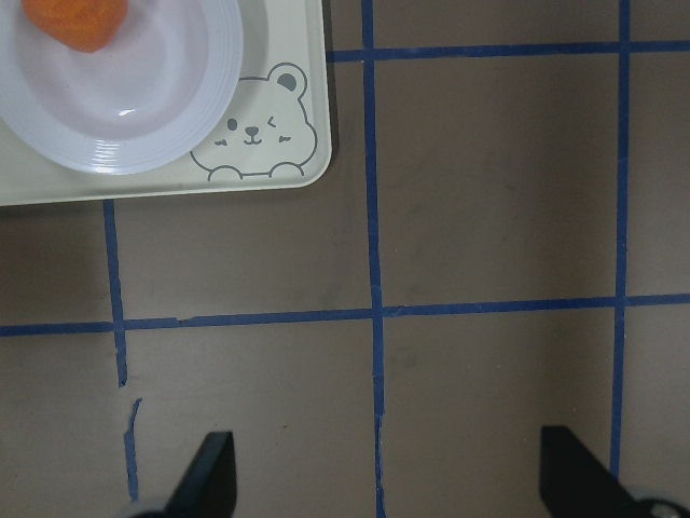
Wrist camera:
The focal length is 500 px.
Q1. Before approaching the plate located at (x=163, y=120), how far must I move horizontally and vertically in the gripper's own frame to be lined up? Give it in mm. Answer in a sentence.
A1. The in-plane displacement from the gripper axis to the plate located at (x=163, y=120) amounts to 177 mm left and 155 mm up.

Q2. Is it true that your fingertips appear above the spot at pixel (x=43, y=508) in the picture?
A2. Yes.

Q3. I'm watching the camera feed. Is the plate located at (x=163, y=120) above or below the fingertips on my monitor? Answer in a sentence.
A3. In the image, the plate located at (x=163, y=120) is above the fingertips.

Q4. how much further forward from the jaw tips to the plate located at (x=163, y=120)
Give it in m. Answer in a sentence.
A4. Moving straight along its axis, the tool tip reaches the level of the plate located at (x=163, y=120) after 0.301 m.

